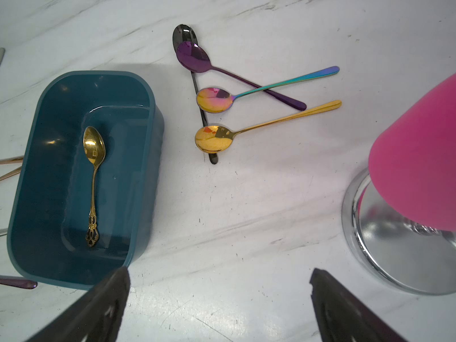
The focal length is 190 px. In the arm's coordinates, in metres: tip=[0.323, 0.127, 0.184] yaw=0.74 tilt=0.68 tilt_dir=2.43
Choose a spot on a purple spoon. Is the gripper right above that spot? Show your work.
Purple spoon: pixel (193, 58)
Where the gripper would land: (232, 239)
Error right in the image ≈ -0.057 m
Error up in the image ≈ 0.247 m
Image right, in the arm's axes = (cos(yaw), sin(yaw)) = (cos(0.74), sin(0.74)) = (0.738, 0.674)
Image up, in the arm's axes = (-sin(yaw), cos(yaw)) = (-0.674, 0.738)
Move = error right × image right + error up × image up = -0.057 × (0.738, 0.674) + 0.247 × (-0.674, 0.738) = (-0.209, 0.144) m
Target = tip + move = (0.323, 0.127) + (-0.209, 0.144) = (0.114, 0.271) m
Length of the move = √((-0.209)² + 0.144²) = 0.254 m
Lined up (within 0.02 m)? 0.254 ≥ 0.02, so no
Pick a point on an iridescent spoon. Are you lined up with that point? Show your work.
Iridescent spoon: pixel (214, 99)
Where the gripper would land: (232, 239)
Error right in the image ≈ -0.025 m
Error up in the image ≈ 0.182 m
Image right, in the arm's axes = (cos(yaw), sin(yaw)) = (cos(0.74), sin(0.74)) = (0.738, 0.674)
Image up, in the arm's axes = (-sin(yaw), cos(yaw)) = (-0.674, 0.738)
Move = error right × image right + error up × image up = -0.025 × (0.738, 0.674) + 0.182 × (-0.674, 0.738) = (-0.141, 0.117) m
Target = tip + move = (0.323, 0.127) + (-0.141, 0.117) = (0.182, 0.244) m
Length of the move = √((-0.141)² + 0.117²) = 0.183 m
Lined up (within 0.02 m)? 0.183 ≥ 0.02, so no
